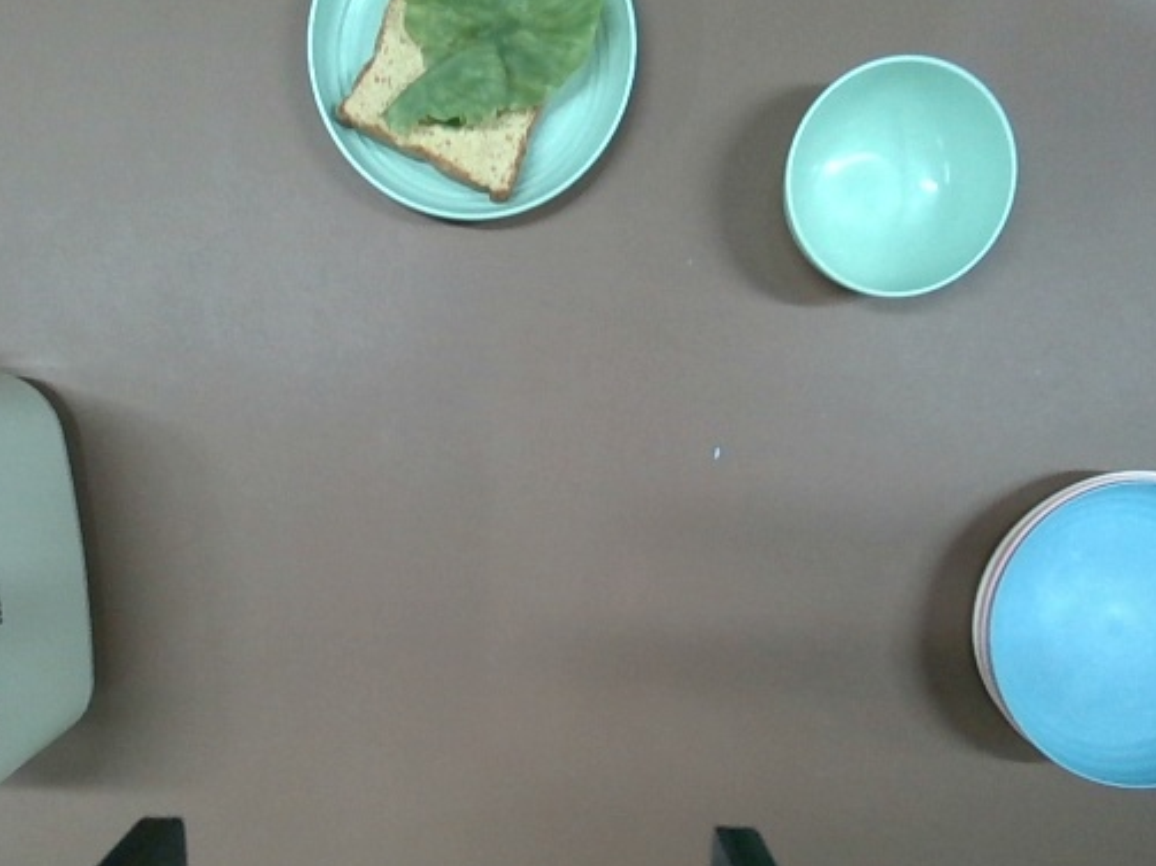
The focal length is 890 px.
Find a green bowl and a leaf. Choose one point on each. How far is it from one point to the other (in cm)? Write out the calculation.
Green bowl: pixel (899, 173), depth ≈ 55.5 cm
Leaf: pixel (472, 88), depth ≈ 53.2 cm
Gap in the image plane ≈ 27.1 cm
Depth gap = 55.5 - 53.2 = 2.3 cm
Total distance = √(gap in the image plane² + depth gap²) = √(27.1² + 2.3²) = 27.2 cm
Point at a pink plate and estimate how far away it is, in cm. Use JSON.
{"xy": [987, 630], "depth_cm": 57.1}
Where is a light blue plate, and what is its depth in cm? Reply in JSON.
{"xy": [1124, 630], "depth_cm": 59.1}
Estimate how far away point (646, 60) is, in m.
0.56
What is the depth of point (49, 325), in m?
0.58
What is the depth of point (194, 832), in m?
0.64
